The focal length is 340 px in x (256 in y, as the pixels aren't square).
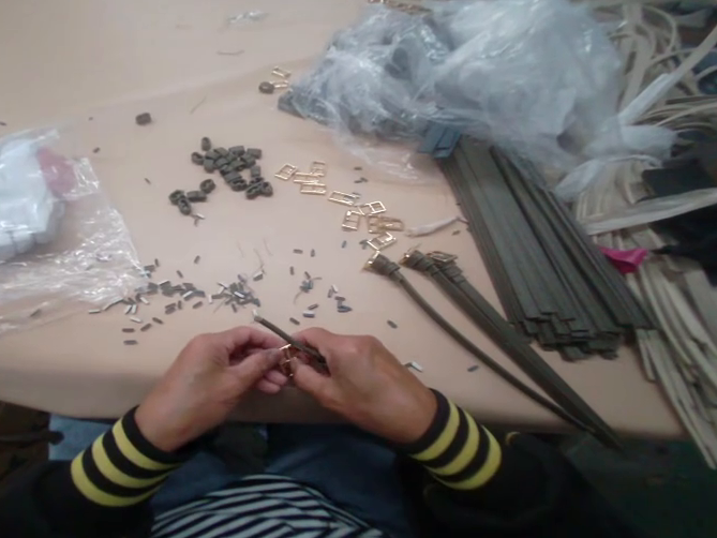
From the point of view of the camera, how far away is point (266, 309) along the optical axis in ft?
1.007

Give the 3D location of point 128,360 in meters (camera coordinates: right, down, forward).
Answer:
(-0.188, 0.101, 0.251)

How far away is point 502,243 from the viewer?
39.7 centimetres

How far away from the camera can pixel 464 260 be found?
0.400 meters

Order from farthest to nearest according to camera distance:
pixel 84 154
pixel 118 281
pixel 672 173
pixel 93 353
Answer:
pixel 672 173, pixel 84 154, pixel 118 281, pixel 93 353

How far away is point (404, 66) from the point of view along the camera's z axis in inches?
15.84

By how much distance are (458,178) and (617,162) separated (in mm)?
157

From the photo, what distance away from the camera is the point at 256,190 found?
0.357m

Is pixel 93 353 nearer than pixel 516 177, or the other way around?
pixel 93 353

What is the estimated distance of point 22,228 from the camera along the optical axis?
0.236m

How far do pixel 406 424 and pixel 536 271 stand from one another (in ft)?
0.807

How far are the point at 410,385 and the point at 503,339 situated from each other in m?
0.156

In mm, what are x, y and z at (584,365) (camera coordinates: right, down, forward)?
(191, 111, 370)

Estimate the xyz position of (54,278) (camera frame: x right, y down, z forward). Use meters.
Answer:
(-0.276, 0.014, 0.256)

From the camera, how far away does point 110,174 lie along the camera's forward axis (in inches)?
12.76

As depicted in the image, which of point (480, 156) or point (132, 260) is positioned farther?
point (480, 156)

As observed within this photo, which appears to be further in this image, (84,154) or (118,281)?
(84,154)

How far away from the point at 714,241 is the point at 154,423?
47.1cm

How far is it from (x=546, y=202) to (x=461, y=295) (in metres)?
0.174

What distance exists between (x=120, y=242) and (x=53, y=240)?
6.7 centimetres

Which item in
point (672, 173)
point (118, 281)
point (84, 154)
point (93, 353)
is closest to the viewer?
point (93, 353)

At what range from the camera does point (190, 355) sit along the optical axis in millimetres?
213

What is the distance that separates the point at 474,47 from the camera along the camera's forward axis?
39.8 cm
